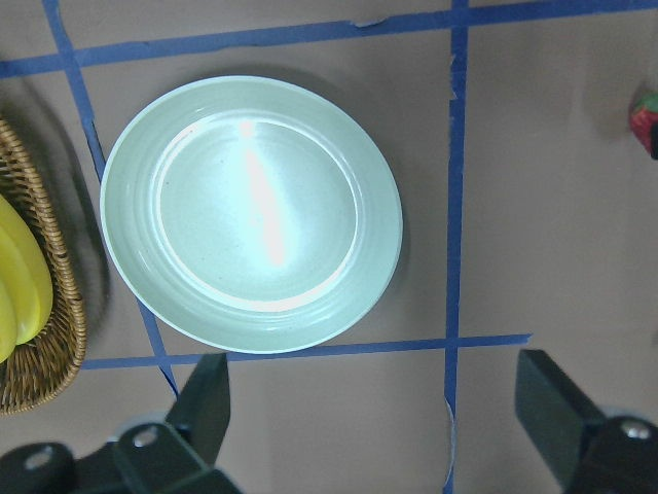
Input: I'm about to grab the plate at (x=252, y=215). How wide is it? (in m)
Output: ~0.195 meters
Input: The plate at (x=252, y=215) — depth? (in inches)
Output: ~13.1 inches
